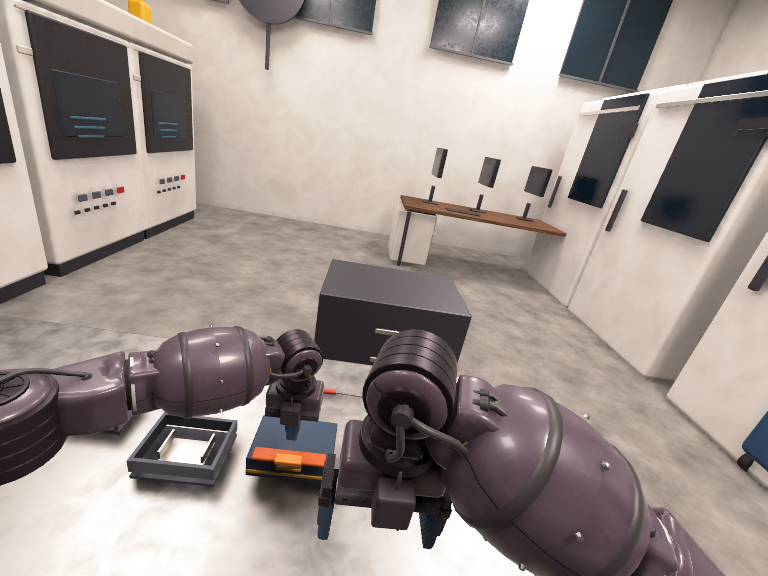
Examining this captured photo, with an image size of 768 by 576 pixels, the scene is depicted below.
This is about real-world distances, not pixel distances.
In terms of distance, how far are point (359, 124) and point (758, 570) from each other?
19.349 ft

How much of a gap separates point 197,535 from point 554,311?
435.6cm

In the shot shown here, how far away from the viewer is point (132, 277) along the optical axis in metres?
3.171

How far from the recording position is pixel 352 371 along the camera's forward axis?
111.2 centimetres

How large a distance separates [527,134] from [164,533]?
6374mm

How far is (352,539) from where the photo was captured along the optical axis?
653 millimetres

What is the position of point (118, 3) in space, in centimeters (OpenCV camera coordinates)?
(-367.8, -394.1, 484.2)

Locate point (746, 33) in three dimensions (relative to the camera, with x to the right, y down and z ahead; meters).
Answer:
(4.957, -3.480, 4.779)

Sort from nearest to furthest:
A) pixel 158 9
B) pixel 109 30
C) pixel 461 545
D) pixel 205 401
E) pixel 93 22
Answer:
pixel 205 401 < pixel 461 545 < pixel 93 22 < pixel 109 30 < pixel 158 9

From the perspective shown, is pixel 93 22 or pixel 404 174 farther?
pixel 404 174

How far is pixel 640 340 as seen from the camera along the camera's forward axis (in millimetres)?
3197

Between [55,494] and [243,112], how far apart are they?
5898mm

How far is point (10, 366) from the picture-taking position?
0.886 metres

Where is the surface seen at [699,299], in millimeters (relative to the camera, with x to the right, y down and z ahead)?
(2552, 93, 2827)

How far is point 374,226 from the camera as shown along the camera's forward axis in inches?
242.25

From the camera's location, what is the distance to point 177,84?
160.61 inches

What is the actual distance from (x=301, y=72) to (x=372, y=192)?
6.660 ft

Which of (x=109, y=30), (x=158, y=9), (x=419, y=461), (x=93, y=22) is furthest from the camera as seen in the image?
(x=158, y=9)

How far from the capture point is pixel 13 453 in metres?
0.354

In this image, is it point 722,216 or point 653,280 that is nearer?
point 722,216

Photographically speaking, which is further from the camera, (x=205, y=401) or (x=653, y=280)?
(x=653, y=280)

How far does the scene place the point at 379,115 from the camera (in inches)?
214.98

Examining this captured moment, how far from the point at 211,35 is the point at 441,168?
12.675 ft
